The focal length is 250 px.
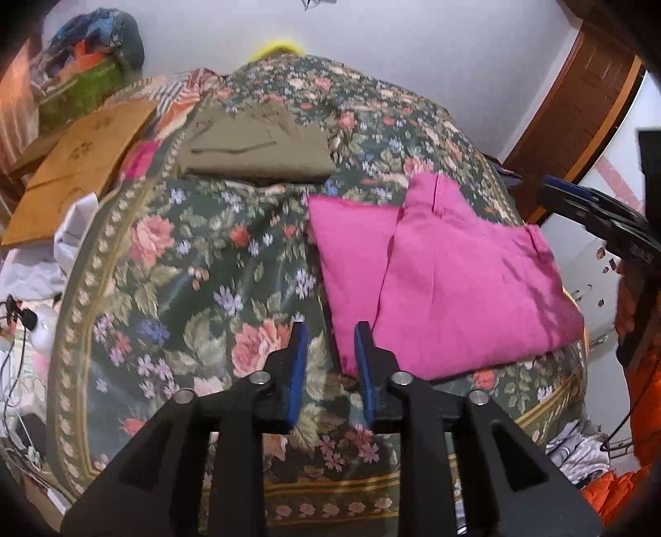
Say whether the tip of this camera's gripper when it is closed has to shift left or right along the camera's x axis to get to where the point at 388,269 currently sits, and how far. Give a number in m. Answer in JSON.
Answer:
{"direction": "right", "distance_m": 0.041}

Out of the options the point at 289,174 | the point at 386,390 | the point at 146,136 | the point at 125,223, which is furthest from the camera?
the point at 146,136

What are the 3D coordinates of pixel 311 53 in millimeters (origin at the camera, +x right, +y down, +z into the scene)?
(-124, -1278, 1118)

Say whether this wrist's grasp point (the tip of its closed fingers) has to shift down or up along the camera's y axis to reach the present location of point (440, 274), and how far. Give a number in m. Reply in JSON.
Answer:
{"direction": "up", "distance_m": 0.029}

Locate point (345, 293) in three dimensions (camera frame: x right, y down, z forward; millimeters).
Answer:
(10, 19, 177)

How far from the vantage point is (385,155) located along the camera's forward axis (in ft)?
1.296

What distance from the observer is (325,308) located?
0.644ft

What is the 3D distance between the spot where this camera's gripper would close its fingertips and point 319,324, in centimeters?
5.9

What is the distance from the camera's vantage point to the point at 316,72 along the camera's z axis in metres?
0.559

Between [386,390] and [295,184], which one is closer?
[386,390]

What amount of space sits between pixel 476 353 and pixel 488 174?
536mm

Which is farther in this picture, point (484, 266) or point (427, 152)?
point (427, 152)

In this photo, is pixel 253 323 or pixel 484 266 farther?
pixel 253 323

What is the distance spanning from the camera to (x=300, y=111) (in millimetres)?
482

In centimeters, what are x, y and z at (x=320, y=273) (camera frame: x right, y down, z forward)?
(-1.0, 0.6, 22.3)

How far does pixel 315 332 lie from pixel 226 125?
13.04 inches

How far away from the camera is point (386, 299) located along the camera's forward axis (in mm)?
163

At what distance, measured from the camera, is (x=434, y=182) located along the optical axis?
0.685 feet

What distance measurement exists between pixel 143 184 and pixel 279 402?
29.2cm

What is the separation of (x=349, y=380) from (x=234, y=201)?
206 mm

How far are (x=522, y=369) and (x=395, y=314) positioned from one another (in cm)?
12.1

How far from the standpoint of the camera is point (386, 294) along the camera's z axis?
16.6 cm

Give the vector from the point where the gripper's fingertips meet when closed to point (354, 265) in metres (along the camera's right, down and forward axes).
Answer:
(0.017, -0.035, 0.057)

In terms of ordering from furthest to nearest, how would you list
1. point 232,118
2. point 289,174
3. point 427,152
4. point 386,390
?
point 427,152 → point 232,118 → point 289,174 → point 386,390

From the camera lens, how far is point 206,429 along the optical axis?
0.201 ft

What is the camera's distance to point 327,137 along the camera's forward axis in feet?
1.332
